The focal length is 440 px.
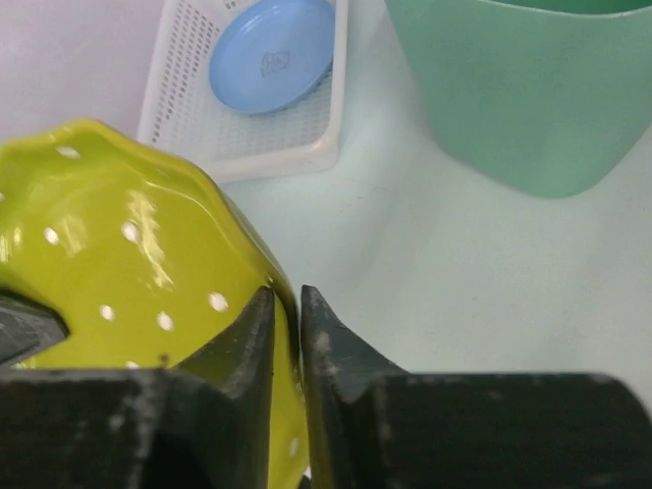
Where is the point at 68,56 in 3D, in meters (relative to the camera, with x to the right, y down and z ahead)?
(-0.357, -0.261, 0.576)

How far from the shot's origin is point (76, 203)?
18.1 centimetres

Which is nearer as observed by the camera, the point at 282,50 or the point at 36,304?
the point at 36,304

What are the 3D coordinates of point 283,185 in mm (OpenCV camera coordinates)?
(-55, -75, 559)

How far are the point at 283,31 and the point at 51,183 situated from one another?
1.714ft

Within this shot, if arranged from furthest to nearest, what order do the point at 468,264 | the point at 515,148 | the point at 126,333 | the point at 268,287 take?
the point at 468,264, the point at 515,148, the point at 126,333, the point at 268,287

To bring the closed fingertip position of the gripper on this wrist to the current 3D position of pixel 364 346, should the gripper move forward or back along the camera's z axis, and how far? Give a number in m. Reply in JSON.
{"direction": "back", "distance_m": 0.055}

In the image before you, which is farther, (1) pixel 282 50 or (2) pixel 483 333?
(1) pixel 282 50

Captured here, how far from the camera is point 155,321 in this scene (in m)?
0.182

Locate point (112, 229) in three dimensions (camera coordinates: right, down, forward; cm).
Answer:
(-9.0, -0.6, 17.8)

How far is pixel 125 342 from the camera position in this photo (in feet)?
0.631

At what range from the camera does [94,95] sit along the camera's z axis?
62.8cm

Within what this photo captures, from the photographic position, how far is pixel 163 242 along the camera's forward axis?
0.559 feet

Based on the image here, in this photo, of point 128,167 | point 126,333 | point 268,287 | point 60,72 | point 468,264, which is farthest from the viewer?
point 60,72

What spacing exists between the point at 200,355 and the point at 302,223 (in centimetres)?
44.9

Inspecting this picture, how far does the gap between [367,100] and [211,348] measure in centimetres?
51.4

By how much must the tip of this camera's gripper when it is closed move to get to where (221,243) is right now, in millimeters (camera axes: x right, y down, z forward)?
(-26, -18, 10)

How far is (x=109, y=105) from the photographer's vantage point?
25.78 inches

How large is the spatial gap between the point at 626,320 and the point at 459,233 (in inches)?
6.23

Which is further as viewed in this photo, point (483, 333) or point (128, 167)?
point (483, 333)

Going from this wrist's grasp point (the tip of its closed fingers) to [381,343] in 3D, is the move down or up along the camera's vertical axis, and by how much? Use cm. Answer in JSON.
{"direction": "down", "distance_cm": 8.5}

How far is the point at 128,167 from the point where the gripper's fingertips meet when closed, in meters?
0.083

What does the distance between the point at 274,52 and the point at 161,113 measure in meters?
0.186

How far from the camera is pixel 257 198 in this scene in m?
0.567

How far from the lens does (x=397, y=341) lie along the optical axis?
17.83 inches

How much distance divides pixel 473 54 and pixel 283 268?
0.317 m

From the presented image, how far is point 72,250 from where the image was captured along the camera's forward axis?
7.41 inches
